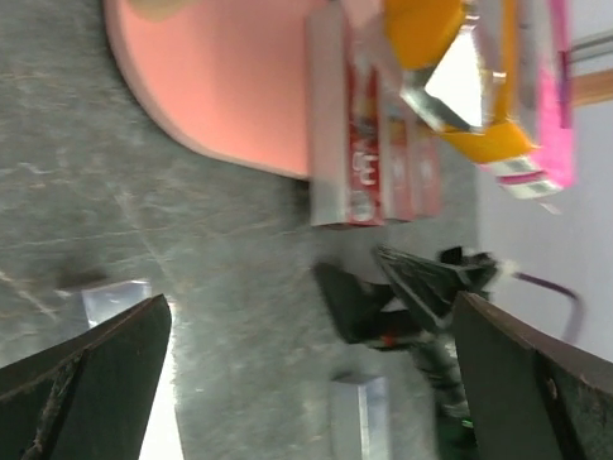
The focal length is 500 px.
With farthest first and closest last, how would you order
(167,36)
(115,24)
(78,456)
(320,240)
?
(320,240) > (167,36) > (115,24) > (78,456)

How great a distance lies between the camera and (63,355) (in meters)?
0.10

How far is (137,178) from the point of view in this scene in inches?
13.33

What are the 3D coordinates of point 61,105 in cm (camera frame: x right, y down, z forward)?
(-14.8, -7.5, 30.2)

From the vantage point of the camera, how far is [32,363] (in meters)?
0.09

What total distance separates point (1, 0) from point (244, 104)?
0.16 metres

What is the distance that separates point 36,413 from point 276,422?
0.37 meters

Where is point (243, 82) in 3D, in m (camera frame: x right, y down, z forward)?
(-0.048, -0.112, 0.382)

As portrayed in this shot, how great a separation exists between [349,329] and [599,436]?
1.370 ft

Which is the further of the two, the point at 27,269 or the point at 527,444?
the point at 27,269

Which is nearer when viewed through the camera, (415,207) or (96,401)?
(96,401)

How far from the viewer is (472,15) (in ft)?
0.65

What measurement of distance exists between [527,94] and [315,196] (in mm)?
214

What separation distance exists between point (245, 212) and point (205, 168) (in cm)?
5.3

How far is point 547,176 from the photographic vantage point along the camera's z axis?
1.020 ft

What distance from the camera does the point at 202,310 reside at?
374 mm

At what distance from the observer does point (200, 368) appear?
0.37m

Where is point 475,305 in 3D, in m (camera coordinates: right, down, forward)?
(0.045, 0.020, 0.129)

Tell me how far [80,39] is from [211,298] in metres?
0.20

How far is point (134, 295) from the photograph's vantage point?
280 mm

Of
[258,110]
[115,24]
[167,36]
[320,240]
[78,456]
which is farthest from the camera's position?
[320,240]

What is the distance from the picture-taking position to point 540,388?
90 mm
